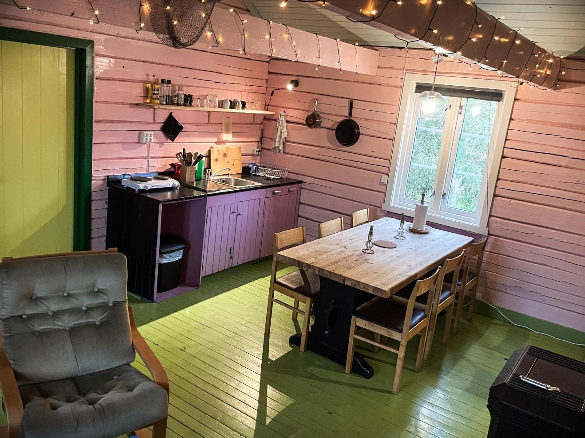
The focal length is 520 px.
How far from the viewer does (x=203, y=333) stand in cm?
401

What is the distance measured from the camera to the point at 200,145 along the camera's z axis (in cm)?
537

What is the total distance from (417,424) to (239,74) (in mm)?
3966

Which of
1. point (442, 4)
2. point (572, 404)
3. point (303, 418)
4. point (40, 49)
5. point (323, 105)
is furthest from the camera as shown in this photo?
point (323, 105)

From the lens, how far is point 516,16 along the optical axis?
378 centimetres

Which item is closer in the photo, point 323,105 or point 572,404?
point 572,404

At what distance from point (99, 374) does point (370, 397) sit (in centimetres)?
171

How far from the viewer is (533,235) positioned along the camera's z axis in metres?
4.66

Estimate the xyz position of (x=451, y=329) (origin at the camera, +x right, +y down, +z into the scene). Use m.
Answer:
(1.43, 0.99, 4.63)

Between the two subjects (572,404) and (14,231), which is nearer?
(572,404)

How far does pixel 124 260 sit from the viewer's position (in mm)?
2924

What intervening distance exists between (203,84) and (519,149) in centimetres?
308

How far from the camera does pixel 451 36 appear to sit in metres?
2.71

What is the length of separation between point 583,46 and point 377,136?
2.02m

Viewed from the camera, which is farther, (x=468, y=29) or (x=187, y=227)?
(x=187, y=227)

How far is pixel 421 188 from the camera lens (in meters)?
5.32

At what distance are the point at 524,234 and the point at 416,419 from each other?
2286 millimetres

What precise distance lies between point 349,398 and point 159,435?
1326 mm

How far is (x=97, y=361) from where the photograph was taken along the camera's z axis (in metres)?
2.74

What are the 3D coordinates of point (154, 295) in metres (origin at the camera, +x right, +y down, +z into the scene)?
(-1.17, 0.65, 4.45)

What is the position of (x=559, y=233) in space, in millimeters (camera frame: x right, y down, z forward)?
(2361, 130, 4544)

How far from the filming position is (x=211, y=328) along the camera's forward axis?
411 centimetres

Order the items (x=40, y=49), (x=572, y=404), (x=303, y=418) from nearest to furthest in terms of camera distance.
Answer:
(x=572, y=404) → (x=303, y=418) → (x=40, y=49)
